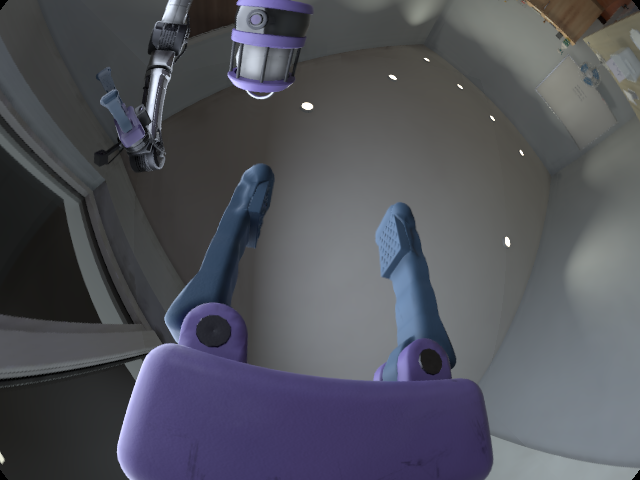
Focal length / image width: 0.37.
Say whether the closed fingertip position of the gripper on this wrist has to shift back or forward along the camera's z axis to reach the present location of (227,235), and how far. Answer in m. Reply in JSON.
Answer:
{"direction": "back", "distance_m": 0.051}

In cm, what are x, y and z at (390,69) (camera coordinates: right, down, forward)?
(83.9, -202.8, 223.0)

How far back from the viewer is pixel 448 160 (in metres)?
1.872

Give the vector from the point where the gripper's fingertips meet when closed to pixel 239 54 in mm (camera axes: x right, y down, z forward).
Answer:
(-153, -322, 192)

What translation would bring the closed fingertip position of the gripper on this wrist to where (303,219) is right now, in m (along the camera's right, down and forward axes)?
(-0.104, -0.103, 1.284)

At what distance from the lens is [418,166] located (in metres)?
1.754

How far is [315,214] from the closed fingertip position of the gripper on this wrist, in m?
1.316

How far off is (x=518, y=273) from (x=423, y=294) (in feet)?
7.976

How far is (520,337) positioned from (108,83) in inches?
96.01

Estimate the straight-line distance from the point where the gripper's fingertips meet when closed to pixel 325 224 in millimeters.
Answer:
1303

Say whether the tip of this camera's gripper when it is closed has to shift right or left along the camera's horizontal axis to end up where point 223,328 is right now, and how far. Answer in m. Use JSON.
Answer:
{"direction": "left", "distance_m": 0.030}

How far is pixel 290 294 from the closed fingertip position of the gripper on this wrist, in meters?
1.189

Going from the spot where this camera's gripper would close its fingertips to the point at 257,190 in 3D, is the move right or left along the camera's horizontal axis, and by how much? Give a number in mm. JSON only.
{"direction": "left", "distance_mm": 34}

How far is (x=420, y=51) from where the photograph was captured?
8.872 ft

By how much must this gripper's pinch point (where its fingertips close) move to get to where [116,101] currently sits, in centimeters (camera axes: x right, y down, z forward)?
(-30.4, -18.4, 7.9)

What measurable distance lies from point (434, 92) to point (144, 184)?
311.0 cm

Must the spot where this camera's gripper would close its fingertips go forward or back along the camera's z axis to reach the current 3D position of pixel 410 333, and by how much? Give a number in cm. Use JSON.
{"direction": "back", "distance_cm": 5.5}

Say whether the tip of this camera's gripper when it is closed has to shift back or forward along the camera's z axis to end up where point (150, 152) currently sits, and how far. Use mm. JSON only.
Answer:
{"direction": "forward", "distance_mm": 248}

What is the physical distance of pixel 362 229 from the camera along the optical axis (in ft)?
4.832

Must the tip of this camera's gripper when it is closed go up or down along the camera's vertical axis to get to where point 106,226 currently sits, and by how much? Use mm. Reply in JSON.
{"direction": "up", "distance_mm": 36}
